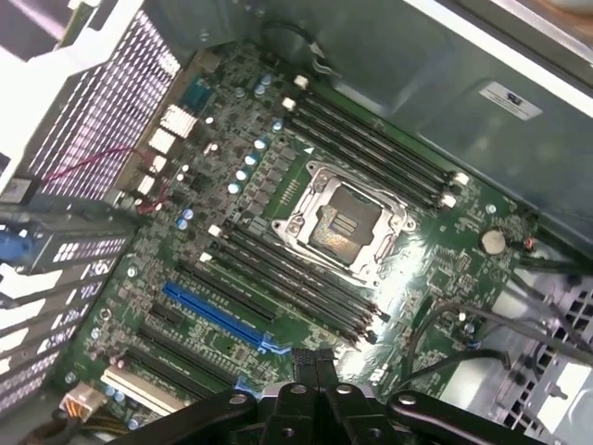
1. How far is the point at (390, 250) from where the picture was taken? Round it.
Looks like 30cm.
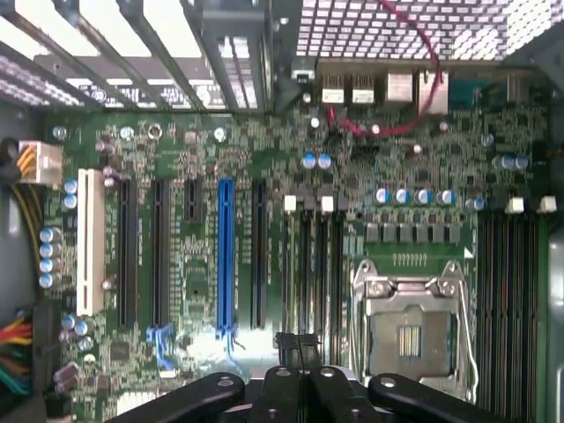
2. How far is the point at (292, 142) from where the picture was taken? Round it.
Looks like 22cm.
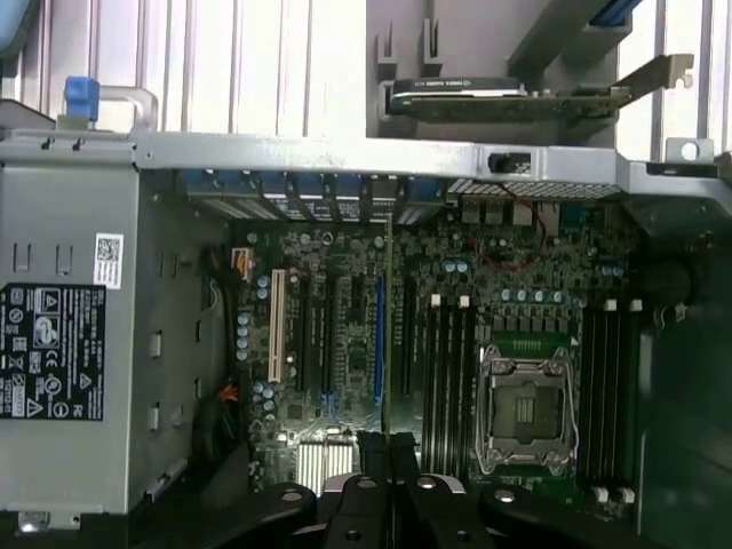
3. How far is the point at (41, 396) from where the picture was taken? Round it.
Looks like 21cm.
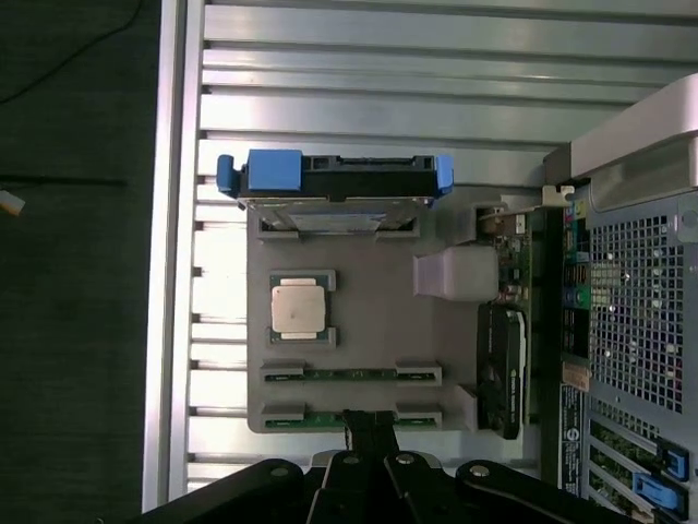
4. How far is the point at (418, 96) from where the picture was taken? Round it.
Looks like 38cm.
